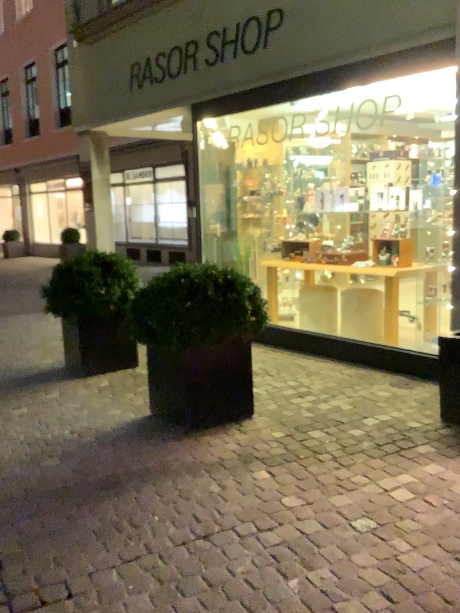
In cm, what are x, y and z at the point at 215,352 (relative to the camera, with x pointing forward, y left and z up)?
(370, 9, -27)

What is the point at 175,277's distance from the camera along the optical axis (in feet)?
12.0

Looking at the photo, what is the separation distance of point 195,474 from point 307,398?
1301 mm

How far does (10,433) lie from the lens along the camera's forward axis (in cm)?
379

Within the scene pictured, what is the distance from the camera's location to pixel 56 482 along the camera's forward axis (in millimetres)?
3074

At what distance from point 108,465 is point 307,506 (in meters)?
1.11

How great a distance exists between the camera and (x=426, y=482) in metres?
2.87

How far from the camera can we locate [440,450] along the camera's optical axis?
3212 mm

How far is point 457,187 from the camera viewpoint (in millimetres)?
4080

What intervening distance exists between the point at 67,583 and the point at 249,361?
9.56ft

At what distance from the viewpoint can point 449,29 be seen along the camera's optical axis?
4061 mm

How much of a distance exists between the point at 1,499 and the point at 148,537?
2.79 ft

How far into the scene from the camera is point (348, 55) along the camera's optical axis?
4642 millimetres

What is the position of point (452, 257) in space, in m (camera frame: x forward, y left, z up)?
(4.18, -1.49, 0.33)

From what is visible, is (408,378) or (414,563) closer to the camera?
(414,563)

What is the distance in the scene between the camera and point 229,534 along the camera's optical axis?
2.50 metres

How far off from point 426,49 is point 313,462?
289 cm

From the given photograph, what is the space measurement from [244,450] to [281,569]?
1112mm

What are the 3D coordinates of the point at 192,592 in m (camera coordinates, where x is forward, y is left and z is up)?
(2.14, 0.13, -0.98)
